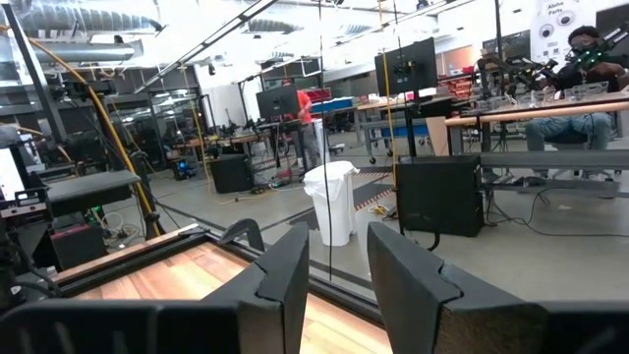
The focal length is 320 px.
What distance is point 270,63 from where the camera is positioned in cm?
545.0

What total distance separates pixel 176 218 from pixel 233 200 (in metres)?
0.816

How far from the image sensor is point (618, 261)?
5.920 ft

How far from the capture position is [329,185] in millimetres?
2445

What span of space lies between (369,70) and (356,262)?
3.664m

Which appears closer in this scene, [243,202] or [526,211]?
[526,211]

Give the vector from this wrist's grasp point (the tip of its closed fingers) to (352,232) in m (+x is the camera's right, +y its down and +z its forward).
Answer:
(0.341, 0.458, 2.698)

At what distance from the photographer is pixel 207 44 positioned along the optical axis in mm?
4956

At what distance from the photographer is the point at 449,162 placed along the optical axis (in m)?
2.308

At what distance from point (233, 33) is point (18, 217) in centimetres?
534.4

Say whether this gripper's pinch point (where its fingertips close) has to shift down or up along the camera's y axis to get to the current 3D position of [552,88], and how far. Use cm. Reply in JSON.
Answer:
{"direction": "up", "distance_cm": 64.9}

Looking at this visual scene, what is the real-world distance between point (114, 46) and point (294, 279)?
19.477 feet

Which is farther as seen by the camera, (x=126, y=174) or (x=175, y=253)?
(x=126, y=174)

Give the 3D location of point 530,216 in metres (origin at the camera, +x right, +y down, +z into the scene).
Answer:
(1.745, 0.308, 2.524)

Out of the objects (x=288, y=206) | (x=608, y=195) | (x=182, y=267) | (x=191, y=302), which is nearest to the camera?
(x=191, y=302)

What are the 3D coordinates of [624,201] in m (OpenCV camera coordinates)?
(2.493, 0.181, 2.513)

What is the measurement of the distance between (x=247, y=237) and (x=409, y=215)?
6.532ft

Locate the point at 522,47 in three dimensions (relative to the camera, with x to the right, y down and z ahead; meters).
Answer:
(2.140, -1.331, 3.205)

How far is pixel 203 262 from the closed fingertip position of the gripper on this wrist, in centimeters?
62.1

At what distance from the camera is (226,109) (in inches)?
209.93

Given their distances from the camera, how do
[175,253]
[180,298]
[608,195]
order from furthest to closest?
[608,195]
[175,253]
[180,298]

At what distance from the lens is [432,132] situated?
10.229 ft

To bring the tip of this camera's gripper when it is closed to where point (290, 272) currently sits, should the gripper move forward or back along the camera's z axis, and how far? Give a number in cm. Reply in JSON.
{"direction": "back", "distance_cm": 4.1}

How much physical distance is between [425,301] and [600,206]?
334.1 centimetres

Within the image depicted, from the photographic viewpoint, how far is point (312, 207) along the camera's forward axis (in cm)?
361.4

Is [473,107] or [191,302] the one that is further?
[473,107]

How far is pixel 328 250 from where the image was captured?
257.4cm
